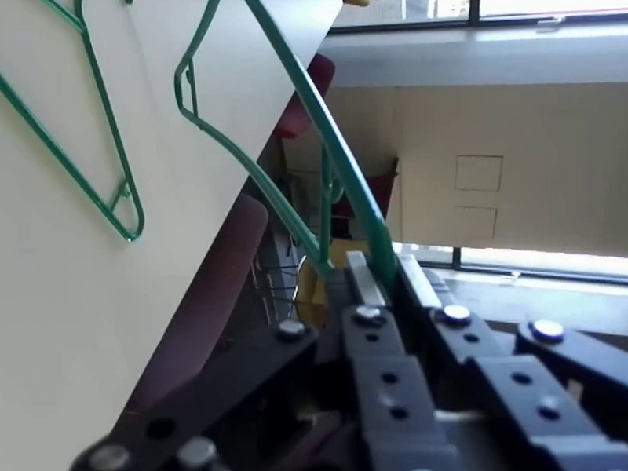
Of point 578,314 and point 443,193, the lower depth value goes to point 443,193.
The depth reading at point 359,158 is three hundred twenty-six centimetres.
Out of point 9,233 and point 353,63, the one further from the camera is point 353,63.
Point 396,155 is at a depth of three hundred twenty centimetres.
